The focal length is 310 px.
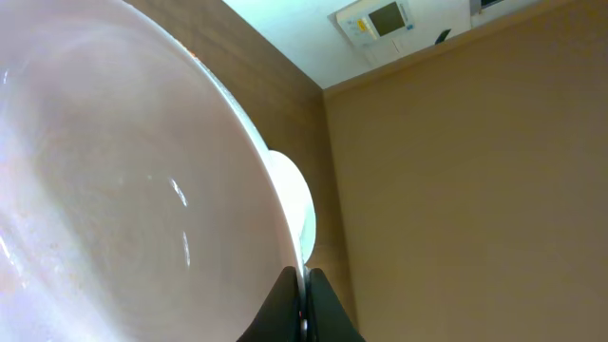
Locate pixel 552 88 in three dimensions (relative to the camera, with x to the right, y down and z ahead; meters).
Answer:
(0.502, -0.163, 0.610)

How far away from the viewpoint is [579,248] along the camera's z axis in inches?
21.80

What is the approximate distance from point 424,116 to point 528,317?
44.6 centimetres

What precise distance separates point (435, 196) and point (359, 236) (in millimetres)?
192

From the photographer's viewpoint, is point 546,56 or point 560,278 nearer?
point 560,278

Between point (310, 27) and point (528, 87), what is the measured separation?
0.465m

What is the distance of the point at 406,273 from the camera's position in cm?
66.9

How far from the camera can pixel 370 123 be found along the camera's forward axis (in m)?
0.764

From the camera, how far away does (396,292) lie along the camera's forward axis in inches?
26.37

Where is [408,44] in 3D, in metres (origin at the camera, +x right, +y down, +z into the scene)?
(0.241, -0.285, 0.693)

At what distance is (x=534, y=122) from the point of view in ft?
2.016

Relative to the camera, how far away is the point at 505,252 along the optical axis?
600 millimetres

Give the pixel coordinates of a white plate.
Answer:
[115,190]

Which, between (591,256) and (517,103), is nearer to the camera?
(591,256)

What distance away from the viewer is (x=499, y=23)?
673mm

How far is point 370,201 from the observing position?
729 mm

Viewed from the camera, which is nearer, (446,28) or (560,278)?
(560,278)

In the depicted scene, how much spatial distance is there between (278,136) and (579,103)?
58.1 cm
